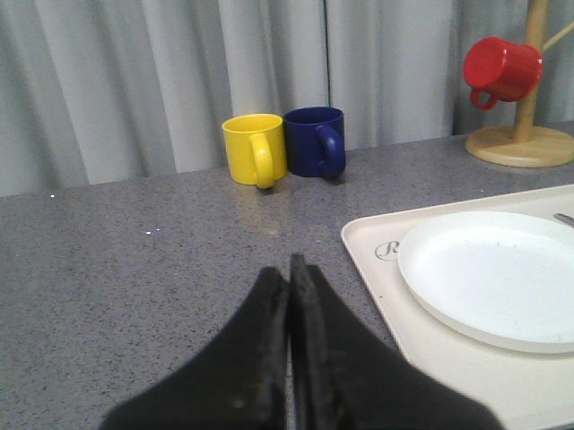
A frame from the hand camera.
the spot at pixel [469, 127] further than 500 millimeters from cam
yep

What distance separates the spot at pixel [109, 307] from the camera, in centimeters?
41.5 centimeters

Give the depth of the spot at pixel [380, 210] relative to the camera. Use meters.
0.533 meters

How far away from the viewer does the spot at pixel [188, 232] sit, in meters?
0.530 meters

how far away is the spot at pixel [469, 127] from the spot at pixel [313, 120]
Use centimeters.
27.9 centimeters

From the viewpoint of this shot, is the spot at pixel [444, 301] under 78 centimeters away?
yep

